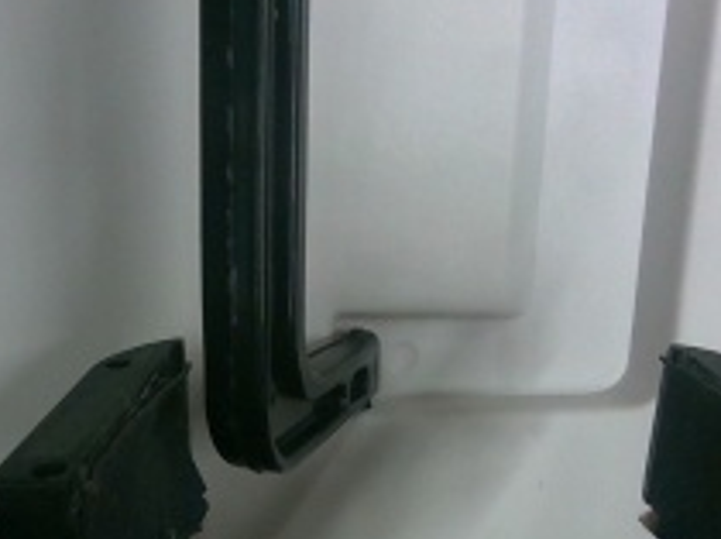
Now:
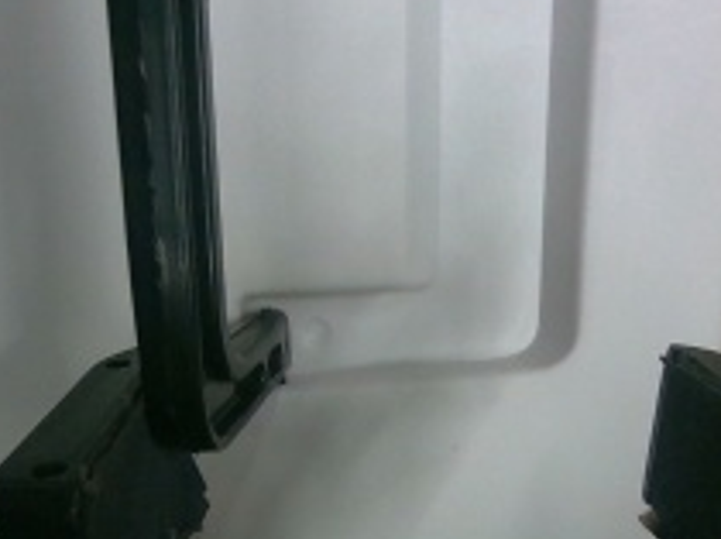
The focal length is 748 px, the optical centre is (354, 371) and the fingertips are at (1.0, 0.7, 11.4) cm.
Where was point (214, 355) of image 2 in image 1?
[286, 370]
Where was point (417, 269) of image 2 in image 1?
[513, 296]
